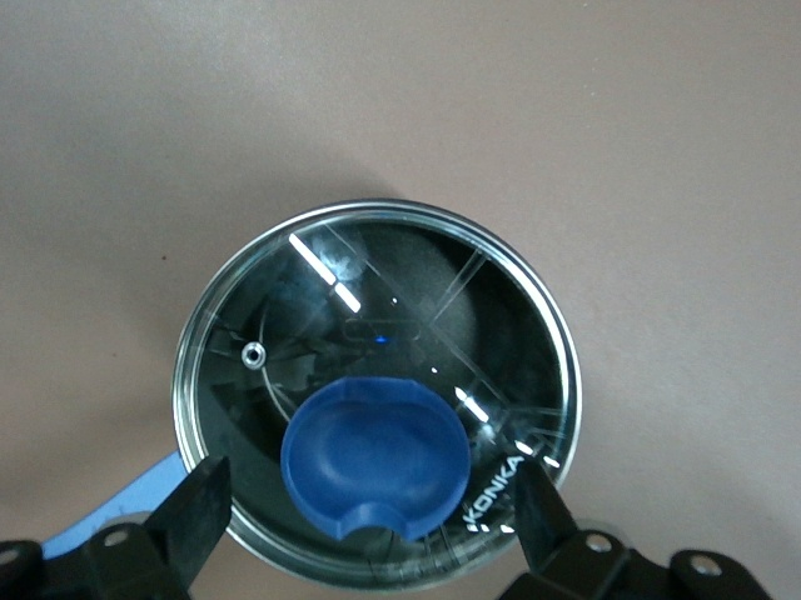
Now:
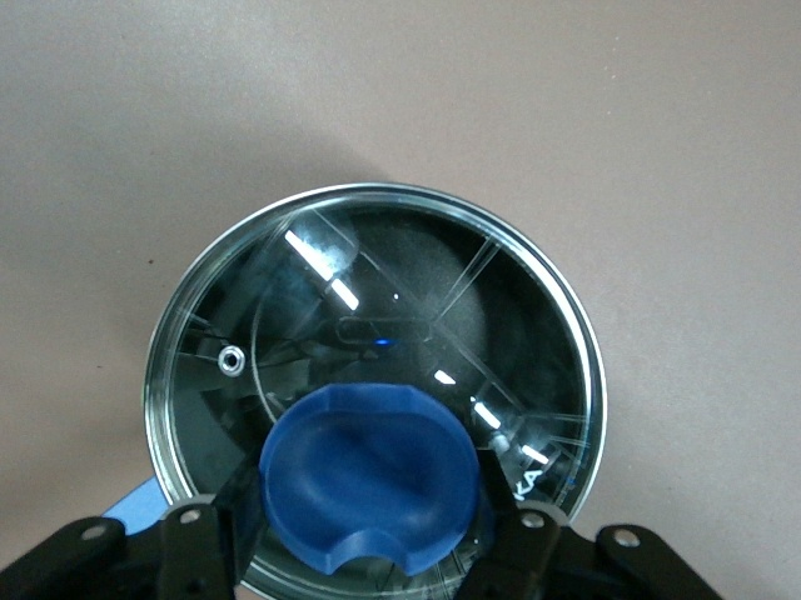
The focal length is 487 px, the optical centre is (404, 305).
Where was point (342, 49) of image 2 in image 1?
[344, 64]
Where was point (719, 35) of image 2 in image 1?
[687, 58]
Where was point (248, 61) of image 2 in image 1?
[257, 73]
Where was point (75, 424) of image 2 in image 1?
[91, 408]
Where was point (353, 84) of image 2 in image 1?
[354, 96]
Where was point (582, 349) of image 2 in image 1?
[558, 341]
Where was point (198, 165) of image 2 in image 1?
[209, 169]
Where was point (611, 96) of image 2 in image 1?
[590, 112]
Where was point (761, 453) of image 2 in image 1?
[722, 438]
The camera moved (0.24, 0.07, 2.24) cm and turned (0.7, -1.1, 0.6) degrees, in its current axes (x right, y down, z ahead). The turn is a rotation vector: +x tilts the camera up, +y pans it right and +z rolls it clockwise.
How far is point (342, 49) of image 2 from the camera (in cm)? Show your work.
Same point in image 1: (344, 64)
Lens distortion: small
Without the rotation = (344, 64) rotated by (-0.7, 1.1, -0.6) degrees = (351, 72)
Disparity in y = 72 - 49 = 23 px
Pixels from centre = 72 - 305 = -233 px
Depth = (focal length * move down - pixels from centre * move ahead) / disparity = (487 * 0.07 - (-233) * 2.24) / 23 = (34.09 - (-521.92)) / 23 = 556.01 / 23 = 24.2 cm
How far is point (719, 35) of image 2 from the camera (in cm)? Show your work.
Same point in image 1: (687, 58)
Lens distortion: small
Without the rotation = (687, 58) rotated by (-0.7, 1.1, -0.6) degrees = (695, 60)
Disparity in y = 60 - 35 = 25 px
Pixels from centre = 60 - 305 = -245 px
Depth = (focal length * move down - pixels from centre * move ahead) / disparity = (487 * 0.07 - (-245) * 2.24) / 25 = (34.09 - (-548.8)) / 25 = 582.89 / 25 = 23.3 cm
